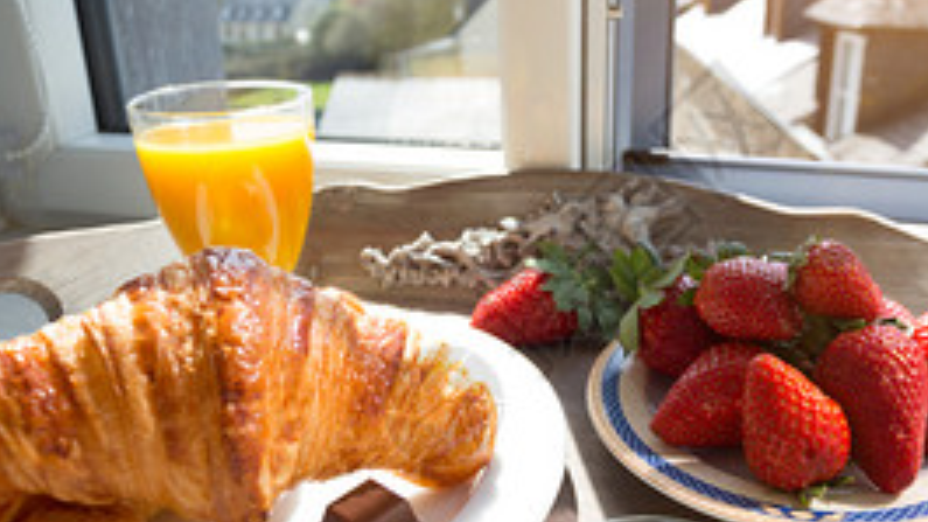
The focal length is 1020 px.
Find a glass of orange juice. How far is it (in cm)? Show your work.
Pixel: (229, 162)
Endpoints: (148, 92), (302, 239)
Apparent size = sqrt((302 - 148)^2 + (239 - 92)^2) = 213 px
True size: about 8.3 cm
Distance = focal length * true size / apparent size = 1020 * 8.3 / 213 = 39.7 cm
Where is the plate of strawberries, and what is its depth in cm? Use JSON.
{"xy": [796, 387], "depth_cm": 29.0}
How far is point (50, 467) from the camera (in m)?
0.252
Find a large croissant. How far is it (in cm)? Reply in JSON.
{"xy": [152, 432], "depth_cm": 25.4}
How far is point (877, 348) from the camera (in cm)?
29.8
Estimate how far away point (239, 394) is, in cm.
25.6
